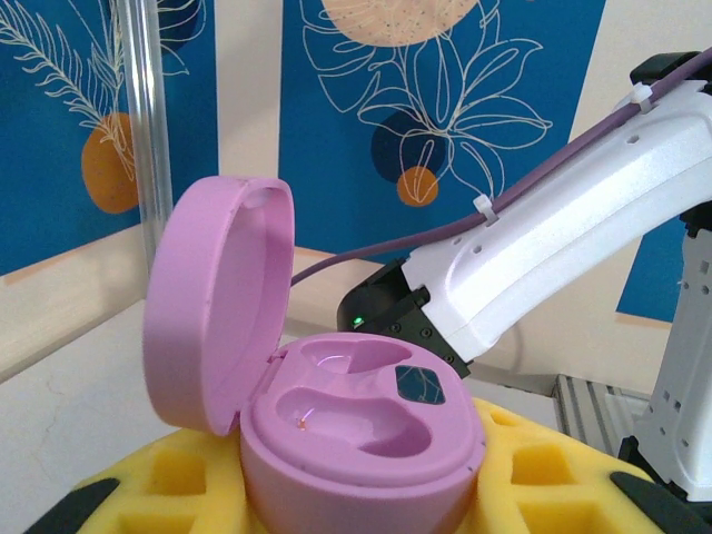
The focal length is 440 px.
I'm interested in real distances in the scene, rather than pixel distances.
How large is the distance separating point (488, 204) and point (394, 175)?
0.421 metres

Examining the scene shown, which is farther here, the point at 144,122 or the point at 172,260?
the point at 144,122

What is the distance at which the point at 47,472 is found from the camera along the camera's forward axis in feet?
1.473

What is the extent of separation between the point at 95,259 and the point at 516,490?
0.775 meters

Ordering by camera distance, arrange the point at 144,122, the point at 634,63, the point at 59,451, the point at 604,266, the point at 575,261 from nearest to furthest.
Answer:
the point at 575,261
the point at 59,451
the point at 634,63
the point at 604,266
the point at 144,122

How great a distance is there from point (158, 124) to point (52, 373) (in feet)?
1.368

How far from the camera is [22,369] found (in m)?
0.611

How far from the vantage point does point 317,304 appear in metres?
0.778

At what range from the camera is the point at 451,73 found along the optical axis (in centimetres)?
58.6

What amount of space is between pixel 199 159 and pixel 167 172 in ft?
0.235

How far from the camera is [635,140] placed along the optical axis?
21.9cm

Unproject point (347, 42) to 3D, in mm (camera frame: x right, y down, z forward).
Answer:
(-13, -314, 611)

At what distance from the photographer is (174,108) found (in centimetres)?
72.4

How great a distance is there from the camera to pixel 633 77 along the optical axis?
0.257 m

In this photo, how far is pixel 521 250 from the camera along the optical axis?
227 millimetres

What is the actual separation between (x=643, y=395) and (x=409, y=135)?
20.68 inches

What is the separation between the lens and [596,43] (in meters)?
0.528

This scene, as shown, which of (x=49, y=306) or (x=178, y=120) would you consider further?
(x=178, y=120)

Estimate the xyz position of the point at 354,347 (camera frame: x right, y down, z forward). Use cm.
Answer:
(-0.1, 1.8, 9.8)

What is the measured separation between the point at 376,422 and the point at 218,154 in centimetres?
72.8

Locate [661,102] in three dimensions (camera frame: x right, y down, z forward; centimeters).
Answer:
(15.6, -8.4, 22.2)

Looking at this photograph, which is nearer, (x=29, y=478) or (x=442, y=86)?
(x=29, y=478)

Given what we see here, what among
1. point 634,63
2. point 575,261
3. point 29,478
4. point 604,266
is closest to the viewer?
point 575,261
